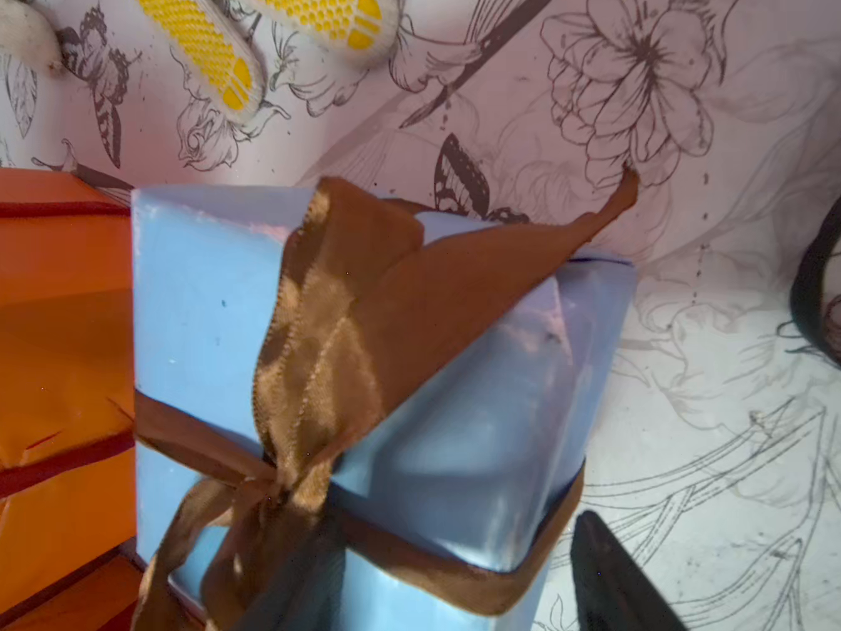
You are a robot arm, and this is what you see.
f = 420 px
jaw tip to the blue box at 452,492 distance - 18mm
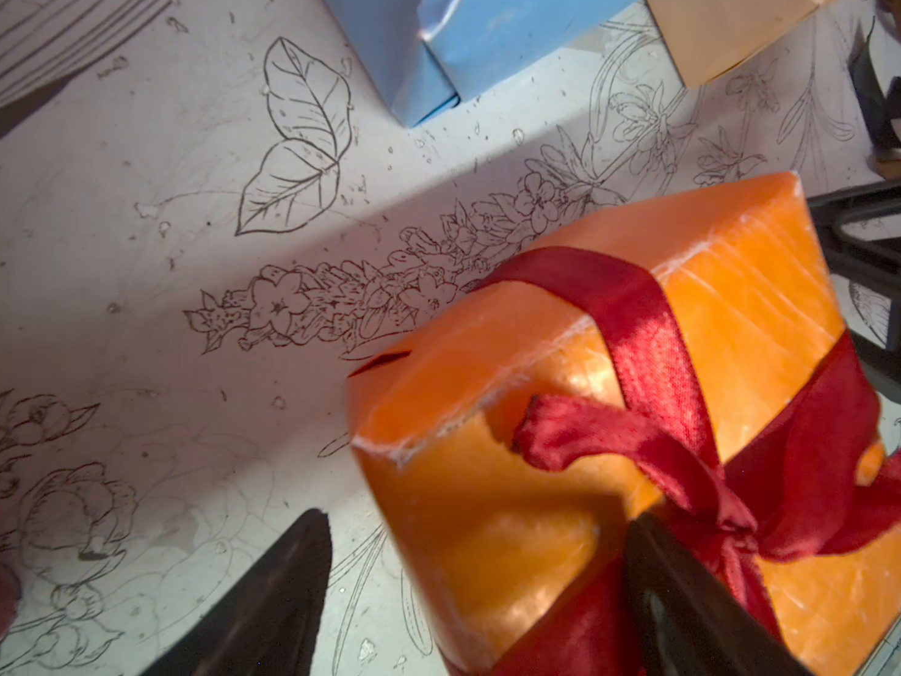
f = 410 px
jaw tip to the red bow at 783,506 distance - 70mm
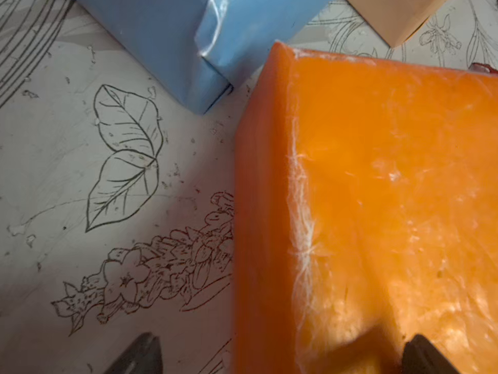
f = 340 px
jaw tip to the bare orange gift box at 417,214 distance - 57mm
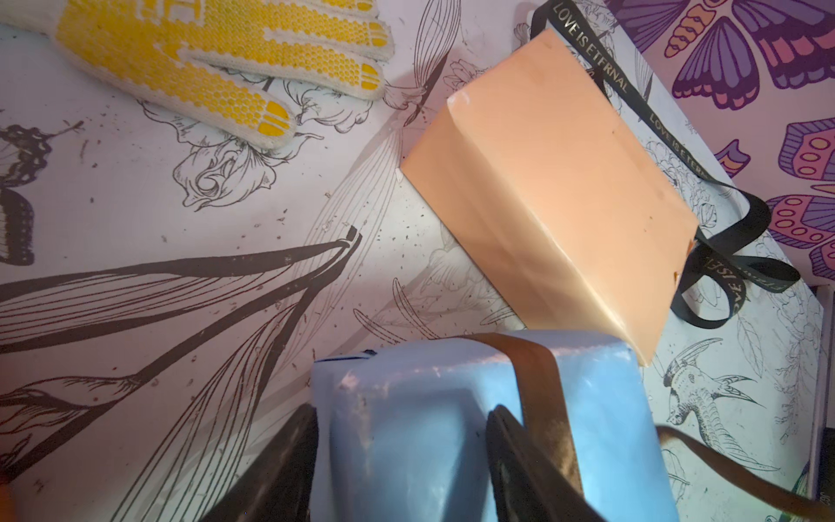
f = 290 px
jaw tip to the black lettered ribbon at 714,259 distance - 370mm
